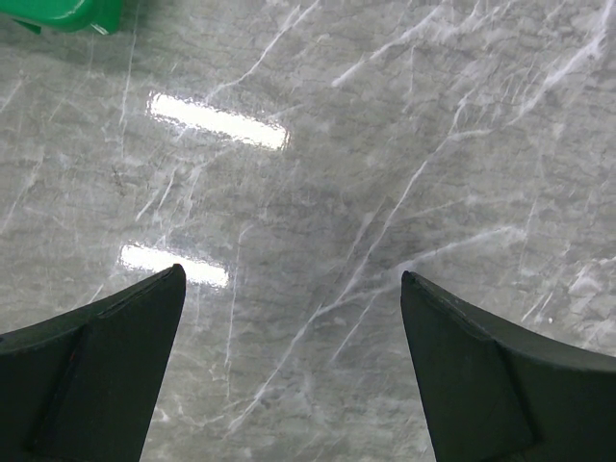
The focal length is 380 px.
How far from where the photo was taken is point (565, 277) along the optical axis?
0.886 feet

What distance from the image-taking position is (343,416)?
27.2 centimetres

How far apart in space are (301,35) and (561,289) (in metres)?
0.252

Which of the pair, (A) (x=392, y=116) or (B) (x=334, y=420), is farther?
(B) (x=334, y=420)

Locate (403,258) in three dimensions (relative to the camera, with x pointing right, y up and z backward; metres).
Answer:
(0.066, -0.017, -0.257)

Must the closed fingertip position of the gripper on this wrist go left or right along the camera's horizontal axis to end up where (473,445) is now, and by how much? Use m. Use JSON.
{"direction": "right", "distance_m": 0.044}

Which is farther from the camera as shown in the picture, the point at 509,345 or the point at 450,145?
the point at 450,145

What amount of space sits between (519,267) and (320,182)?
0.155 meters

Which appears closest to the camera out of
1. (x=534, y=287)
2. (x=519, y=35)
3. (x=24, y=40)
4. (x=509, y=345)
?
(x=509, y=345)

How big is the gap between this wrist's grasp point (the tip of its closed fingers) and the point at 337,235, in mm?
106

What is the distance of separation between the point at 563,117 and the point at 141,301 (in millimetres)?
280

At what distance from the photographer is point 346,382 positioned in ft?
0.880

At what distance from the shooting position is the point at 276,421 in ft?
0.881

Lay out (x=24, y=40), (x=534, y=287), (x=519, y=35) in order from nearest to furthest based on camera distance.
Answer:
1. (x=24, y=40)
2. (x=519, y=35)
3. (x=534, y=287)

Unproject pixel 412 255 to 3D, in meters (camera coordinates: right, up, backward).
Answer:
(0.072, -0.015, -0.257)

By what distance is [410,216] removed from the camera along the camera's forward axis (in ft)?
0.829

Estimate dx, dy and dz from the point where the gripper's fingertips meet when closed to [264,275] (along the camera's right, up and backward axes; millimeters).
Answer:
(-22, -10, -101)

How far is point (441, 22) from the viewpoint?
23.5 cm

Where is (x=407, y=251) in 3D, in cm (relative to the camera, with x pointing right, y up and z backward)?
(6.9, -1.2, -25.7)

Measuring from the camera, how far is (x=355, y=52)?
233mm

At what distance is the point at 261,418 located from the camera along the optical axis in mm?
267

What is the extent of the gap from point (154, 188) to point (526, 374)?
0.223m

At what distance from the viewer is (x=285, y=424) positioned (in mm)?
270

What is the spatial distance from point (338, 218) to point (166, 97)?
13.0 centimetres

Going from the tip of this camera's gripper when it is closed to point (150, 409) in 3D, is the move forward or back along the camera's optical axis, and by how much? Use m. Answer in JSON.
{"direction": "back", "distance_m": 0.030}

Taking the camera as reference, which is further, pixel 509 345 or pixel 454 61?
pixel 454 61

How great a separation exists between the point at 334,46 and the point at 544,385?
22.2cm
